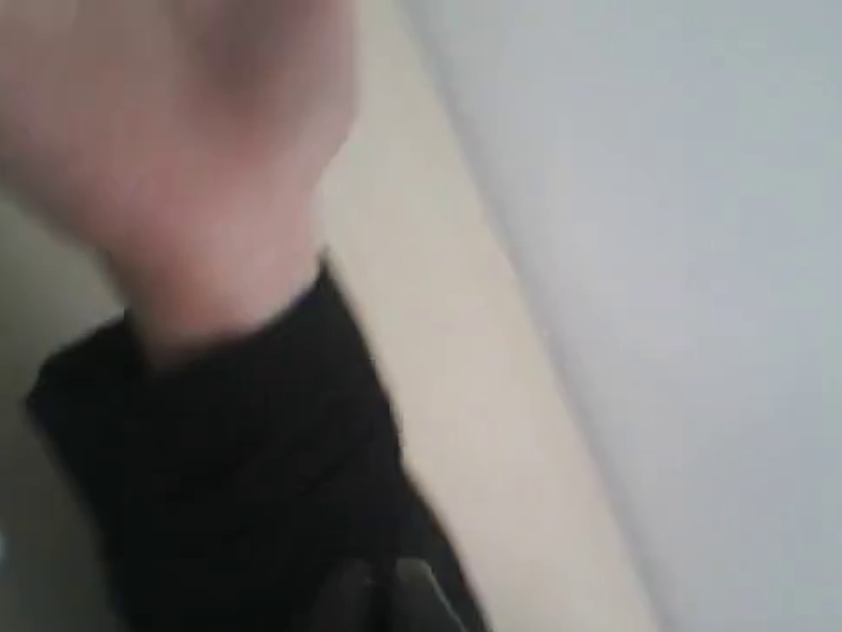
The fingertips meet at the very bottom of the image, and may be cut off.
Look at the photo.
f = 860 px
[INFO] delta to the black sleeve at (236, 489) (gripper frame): Left 3.2 cm, down 2.6 cm, forward 9.0 cm
